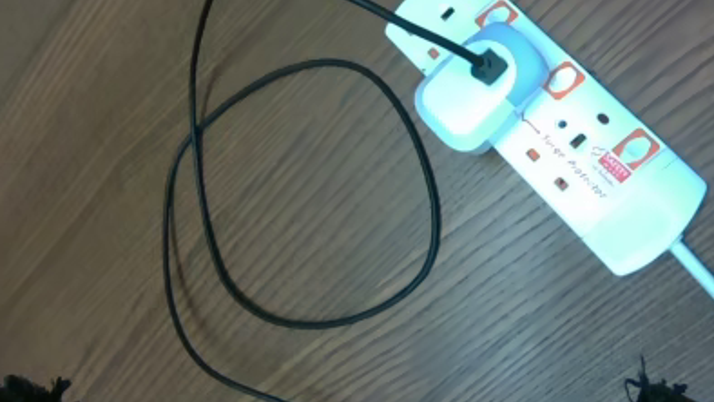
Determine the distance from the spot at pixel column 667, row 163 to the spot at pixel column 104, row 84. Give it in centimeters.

About 43.5 cm, straight-line.

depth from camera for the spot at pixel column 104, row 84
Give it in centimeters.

That's 50.3 cm.

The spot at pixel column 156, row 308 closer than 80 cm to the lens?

Yes.

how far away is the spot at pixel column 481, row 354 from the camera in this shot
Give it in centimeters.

36.5 cm or so.

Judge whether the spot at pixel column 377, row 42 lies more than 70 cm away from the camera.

No.

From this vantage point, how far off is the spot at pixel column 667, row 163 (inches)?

The spot at pixel column 667, row 163 sits about 12.1 in away.

